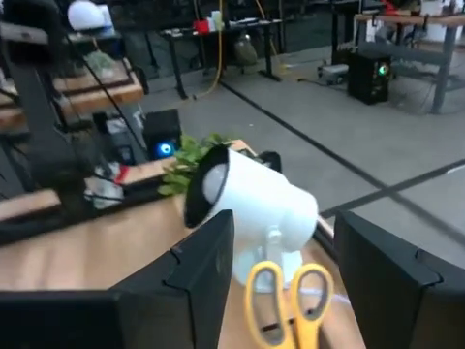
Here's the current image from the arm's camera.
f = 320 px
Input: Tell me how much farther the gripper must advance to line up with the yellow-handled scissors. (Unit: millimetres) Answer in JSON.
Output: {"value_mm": 107}
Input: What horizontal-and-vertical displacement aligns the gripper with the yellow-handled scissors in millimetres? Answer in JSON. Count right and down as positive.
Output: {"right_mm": 33, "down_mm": 161}
